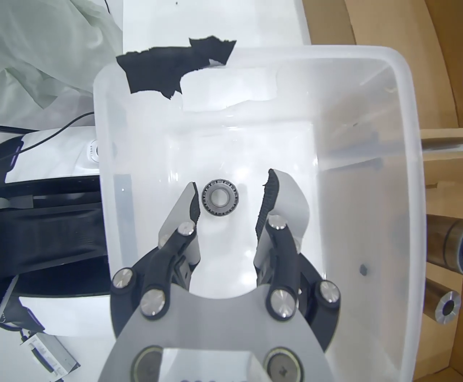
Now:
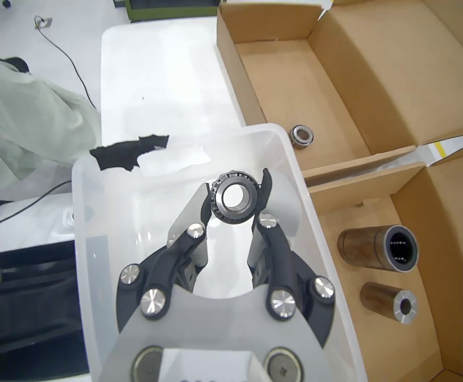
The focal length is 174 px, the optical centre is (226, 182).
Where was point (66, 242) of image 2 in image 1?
[92, 176]
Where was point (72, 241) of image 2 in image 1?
[97, 176]
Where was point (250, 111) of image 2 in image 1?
[331, 33]
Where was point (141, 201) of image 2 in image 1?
[175, 143]
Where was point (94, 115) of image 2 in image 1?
[116, 32]
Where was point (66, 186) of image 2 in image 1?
[89, 118]
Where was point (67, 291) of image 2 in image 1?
[95, 220]
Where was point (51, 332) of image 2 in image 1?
[80, 257]
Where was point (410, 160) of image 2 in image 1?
out of view
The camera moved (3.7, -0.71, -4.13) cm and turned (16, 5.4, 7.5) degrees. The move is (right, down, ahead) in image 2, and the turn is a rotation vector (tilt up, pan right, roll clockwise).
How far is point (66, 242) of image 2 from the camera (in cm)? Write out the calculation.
Same point in image 1: (92, 176)
Lens distortion: too large to triangulate
Estimated depth ≈ 40.4 cm
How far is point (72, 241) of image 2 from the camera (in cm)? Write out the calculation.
Same point in image 1: (97, 176)
Lens distortion: too large to triangulate
Estimated depth ≈ 40.8 cm
